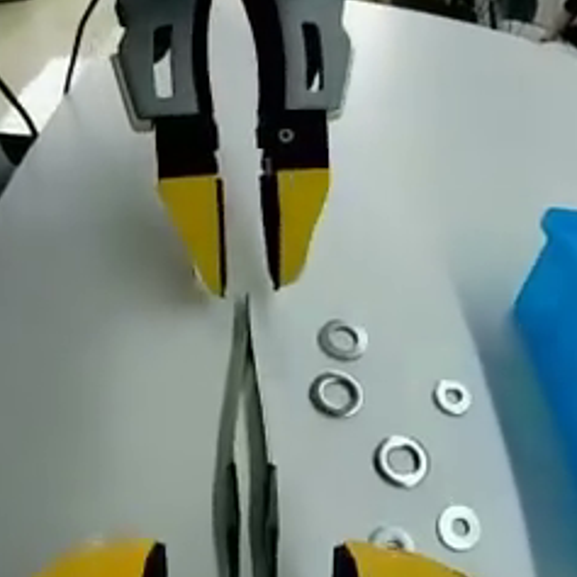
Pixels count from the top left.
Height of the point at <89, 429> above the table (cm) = 0.0
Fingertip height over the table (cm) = 1.9
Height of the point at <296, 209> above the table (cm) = 4.2
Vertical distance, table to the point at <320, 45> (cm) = 9.5
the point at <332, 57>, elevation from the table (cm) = 9.2
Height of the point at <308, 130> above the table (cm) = 6.8
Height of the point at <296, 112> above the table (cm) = 7.4
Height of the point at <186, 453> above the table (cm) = 0.0
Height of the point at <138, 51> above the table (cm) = 9.3
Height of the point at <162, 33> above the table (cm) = 9.8
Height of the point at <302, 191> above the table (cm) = 4.8
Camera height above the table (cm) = 15.3
